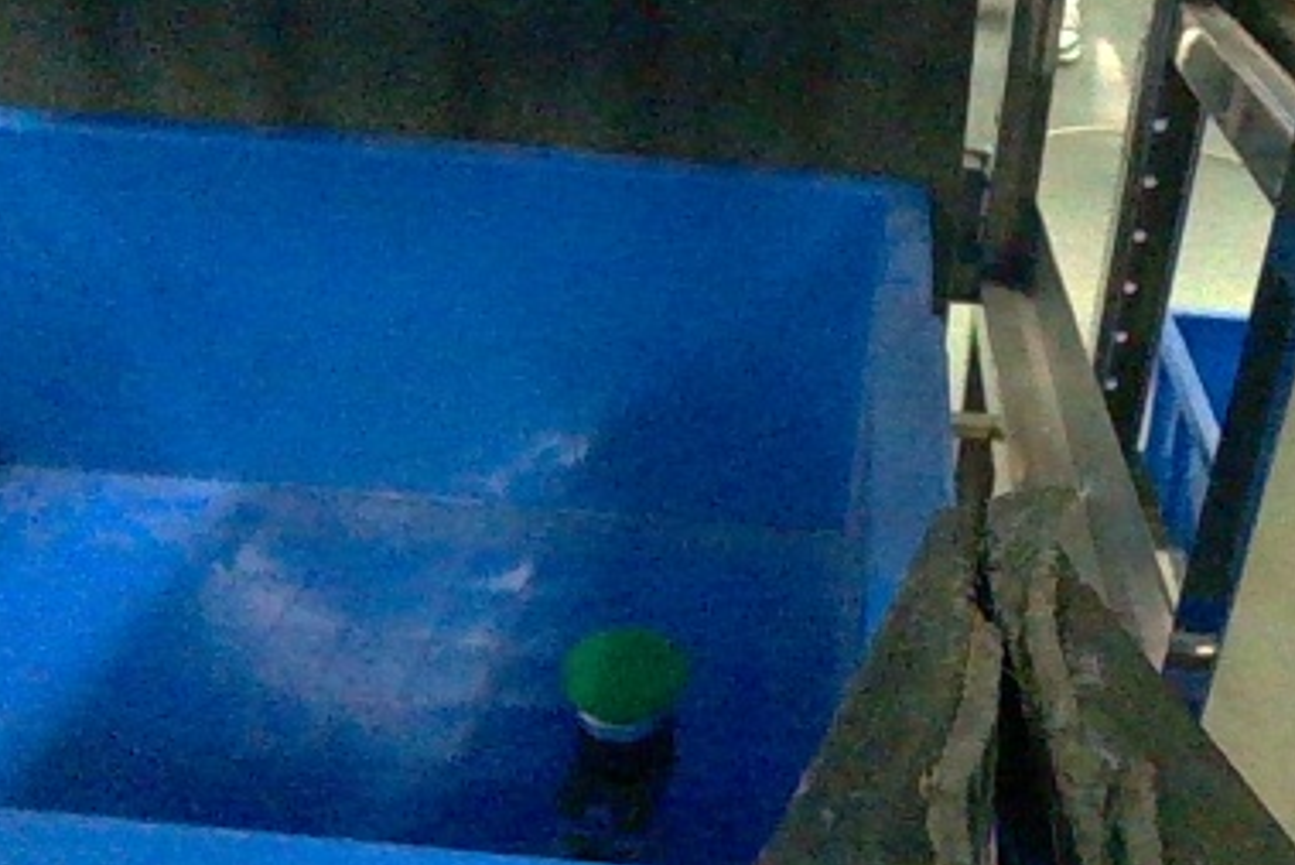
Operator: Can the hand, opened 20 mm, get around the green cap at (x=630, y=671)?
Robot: no
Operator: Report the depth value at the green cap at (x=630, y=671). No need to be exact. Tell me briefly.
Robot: Measured from the camera, the green cap at (x=630, y=671) is 42 cm away.
